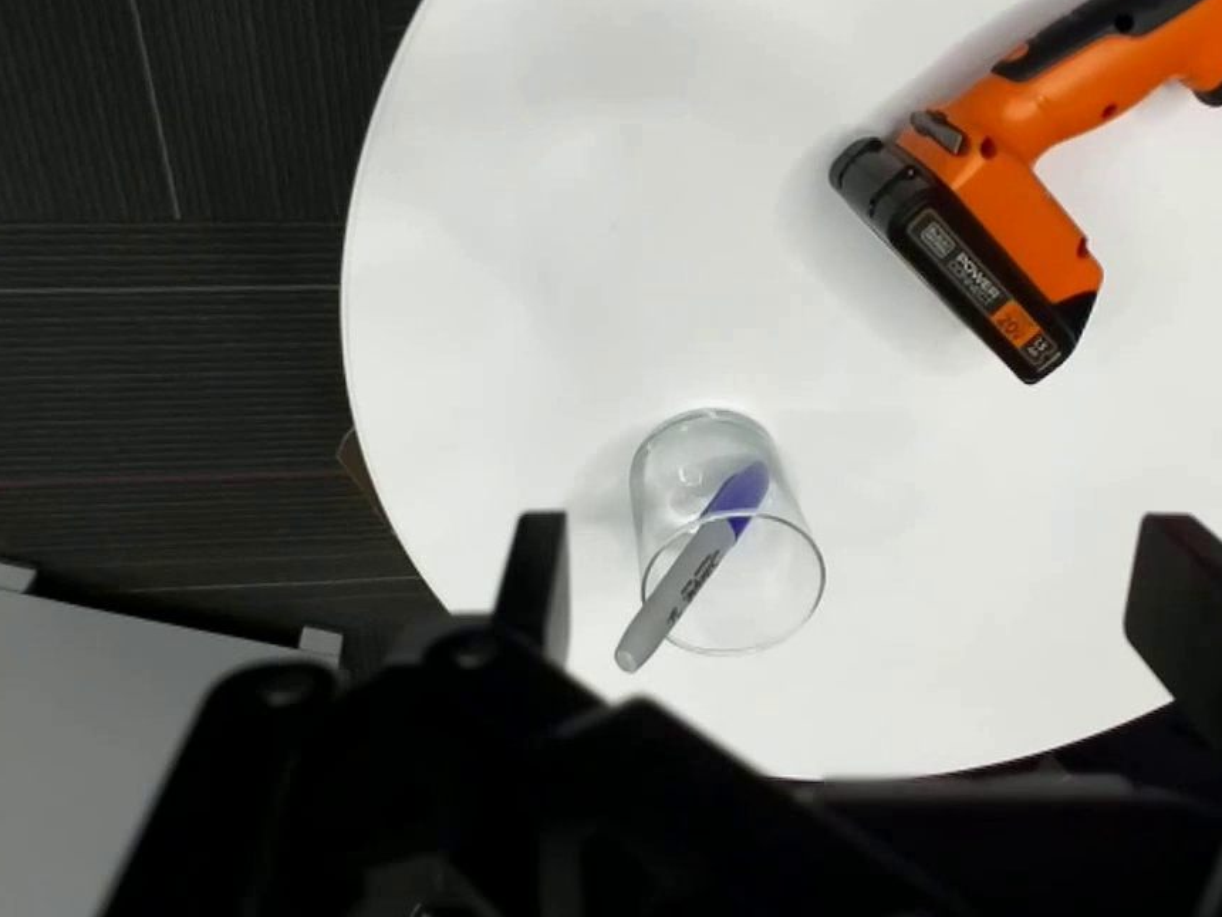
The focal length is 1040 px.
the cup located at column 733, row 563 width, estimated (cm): 9
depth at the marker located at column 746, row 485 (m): 0.48
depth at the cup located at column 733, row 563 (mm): 495
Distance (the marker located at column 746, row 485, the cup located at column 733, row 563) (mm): 40
